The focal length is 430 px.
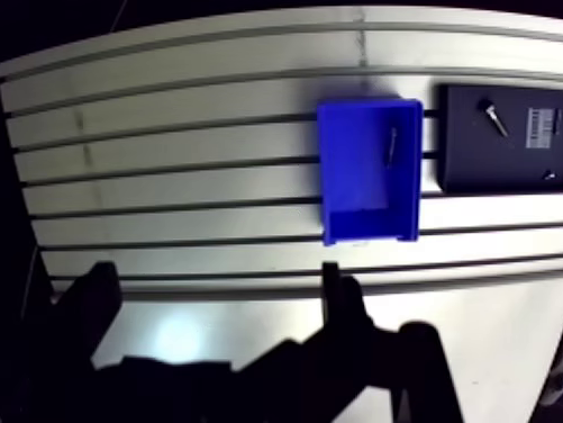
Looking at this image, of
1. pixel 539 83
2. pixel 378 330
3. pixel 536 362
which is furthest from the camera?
pixel 536 362

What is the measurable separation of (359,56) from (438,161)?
152mm

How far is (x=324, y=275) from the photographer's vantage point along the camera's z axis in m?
0.154

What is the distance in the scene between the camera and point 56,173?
518mm

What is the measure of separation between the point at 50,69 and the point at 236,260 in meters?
0.350

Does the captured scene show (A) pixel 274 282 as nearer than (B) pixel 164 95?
No

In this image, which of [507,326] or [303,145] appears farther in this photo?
[507,326]

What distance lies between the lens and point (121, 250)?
55.4cm

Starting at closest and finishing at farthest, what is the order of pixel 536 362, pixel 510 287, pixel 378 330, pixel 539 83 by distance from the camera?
pixel 378 330
pixel 539 83
pixel 510 287
pixel 536 362

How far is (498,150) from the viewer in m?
0.467

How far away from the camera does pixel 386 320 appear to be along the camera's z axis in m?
0.560

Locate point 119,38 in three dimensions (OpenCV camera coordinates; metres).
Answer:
(-0.189, -0.202, 0.449)

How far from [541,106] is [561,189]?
0.378 feet

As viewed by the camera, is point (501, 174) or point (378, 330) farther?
point (501, 174)

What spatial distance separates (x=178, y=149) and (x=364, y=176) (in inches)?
8.73

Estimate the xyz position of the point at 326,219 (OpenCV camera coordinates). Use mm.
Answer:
(46, 9, 446)

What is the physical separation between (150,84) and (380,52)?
0.867 ft

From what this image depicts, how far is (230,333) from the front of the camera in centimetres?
58.2

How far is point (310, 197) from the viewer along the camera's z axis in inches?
20.46

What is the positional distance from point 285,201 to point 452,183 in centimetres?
20.3

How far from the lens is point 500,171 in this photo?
0.477 meters

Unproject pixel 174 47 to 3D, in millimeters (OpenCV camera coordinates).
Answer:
(-121, -184, 451)

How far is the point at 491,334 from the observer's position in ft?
1.855
